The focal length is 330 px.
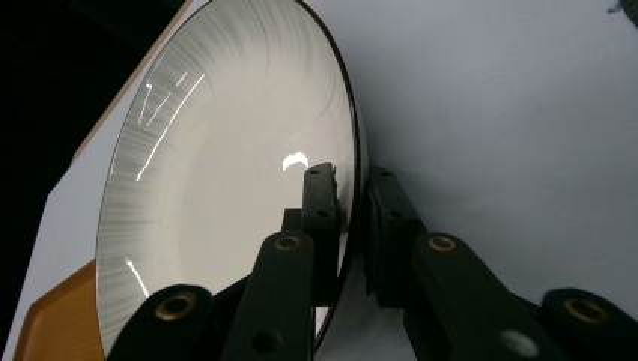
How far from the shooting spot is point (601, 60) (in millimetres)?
85

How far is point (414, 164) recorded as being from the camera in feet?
0.37

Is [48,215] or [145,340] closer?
[145,340]

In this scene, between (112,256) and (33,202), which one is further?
(33,202)

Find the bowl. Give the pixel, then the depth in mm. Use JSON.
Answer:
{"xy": [224, 187], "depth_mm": 178}

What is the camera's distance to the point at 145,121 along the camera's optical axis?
0.637 ft

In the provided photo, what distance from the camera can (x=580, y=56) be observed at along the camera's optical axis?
8.8 cm

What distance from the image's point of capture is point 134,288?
17.6 centimetres

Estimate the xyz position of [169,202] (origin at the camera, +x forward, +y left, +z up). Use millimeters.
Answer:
(195, 89, -12)

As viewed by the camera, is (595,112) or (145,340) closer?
(145,340)

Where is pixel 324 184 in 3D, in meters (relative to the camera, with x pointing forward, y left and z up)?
(0.094, -0.002, -0.001)

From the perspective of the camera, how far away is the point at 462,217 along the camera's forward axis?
99mm

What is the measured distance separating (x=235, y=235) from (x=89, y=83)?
1.33 meters

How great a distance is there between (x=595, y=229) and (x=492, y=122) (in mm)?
39

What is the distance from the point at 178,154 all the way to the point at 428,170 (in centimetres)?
14.9

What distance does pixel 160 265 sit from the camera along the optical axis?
0.615ft

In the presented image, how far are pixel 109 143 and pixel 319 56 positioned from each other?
1.233 ft

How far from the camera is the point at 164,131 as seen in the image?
0.640 feet
